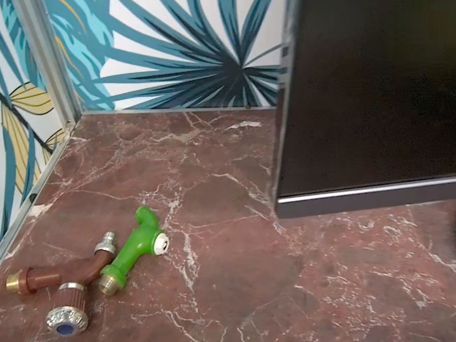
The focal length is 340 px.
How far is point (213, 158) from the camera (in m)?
0.488
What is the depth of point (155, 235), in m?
0.373
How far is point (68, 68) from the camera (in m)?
0.602
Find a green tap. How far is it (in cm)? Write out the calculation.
Pixel: (147, 241)
Edge pixels: (114, 294), (158, 220)
Apparent size = √((158 − 114)² + (294 − 220)²) = 86 px
True size ≈ 8.9 cm
Depth = focal length × true size ÷ apparent size = 340 × 8.9 ÷ 86 = 35.2 cm
